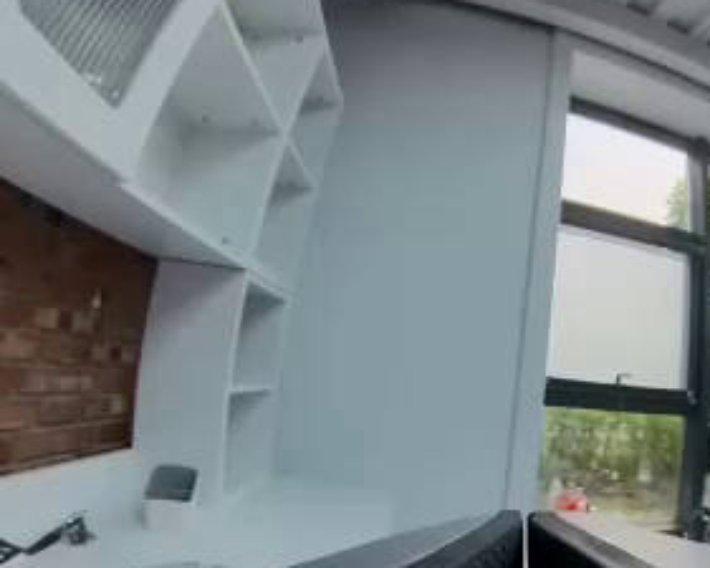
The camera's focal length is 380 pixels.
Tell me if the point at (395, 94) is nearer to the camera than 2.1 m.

Yes.

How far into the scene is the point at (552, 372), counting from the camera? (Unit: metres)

Approximately 1.42 m.

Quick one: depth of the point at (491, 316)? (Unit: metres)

Approximately 1.23 m.

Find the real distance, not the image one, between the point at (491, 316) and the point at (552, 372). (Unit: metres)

Approximately 0.48 m.

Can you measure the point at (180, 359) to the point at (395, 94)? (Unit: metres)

Approximately 1.20 m.

